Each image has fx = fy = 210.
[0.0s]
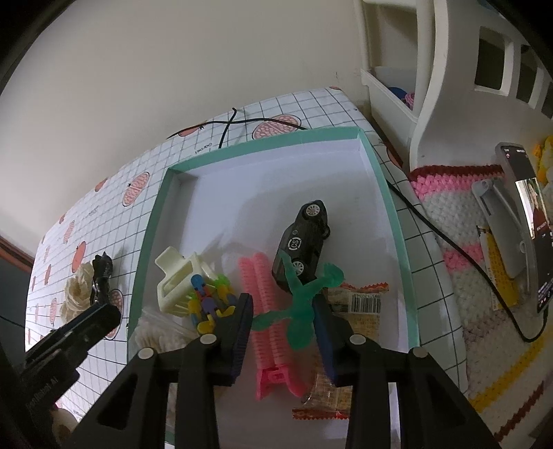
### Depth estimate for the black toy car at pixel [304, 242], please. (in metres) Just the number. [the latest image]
0.142

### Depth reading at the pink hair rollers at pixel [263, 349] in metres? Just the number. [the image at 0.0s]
0.125

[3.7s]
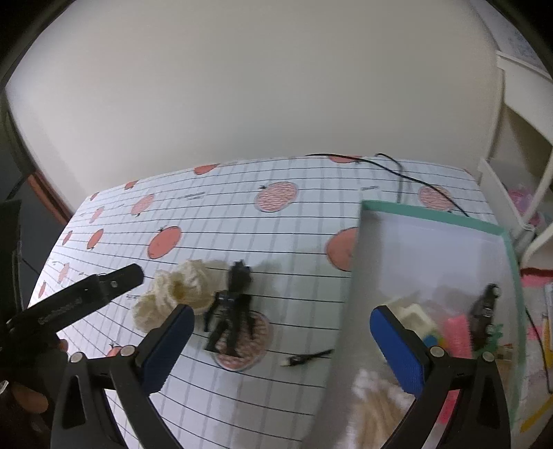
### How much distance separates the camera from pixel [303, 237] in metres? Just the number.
0.272

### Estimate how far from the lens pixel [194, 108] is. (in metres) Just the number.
0.367

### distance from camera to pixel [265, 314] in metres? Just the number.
0.219

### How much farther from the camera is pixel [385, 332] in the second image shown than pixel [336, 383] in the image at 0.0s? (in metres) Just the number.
0.020

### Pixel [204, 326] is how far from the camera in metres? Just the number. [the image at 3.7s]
0.215

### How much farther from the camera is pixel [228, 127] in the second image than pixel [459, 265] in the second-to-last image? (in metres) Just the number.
0.264

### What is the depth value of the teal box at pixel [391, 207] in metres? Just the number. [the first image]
0.144

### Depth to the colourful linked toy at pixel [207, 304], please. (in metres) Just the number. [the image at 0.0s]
0.132

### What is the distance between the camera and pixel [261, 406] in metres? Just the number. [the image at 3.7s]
0.159

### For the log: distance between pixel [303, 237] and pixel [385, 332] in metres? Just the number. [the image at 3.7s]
0.194

